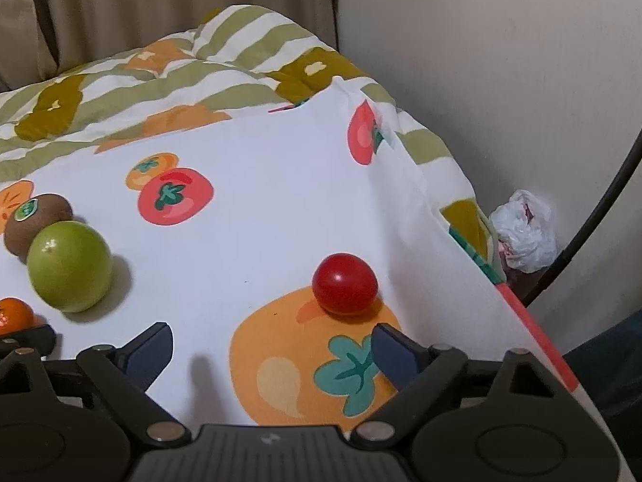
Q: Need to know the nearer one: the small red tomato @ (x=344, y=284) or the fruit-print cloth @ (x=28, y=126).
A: The small red tomato is nearer.
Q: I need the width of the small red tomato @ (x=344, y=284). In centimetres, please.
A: Just about 3 centimetres.
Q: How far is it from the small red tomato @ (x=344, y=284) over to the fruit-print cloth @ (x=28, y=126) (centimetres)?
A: ~99 centimetres
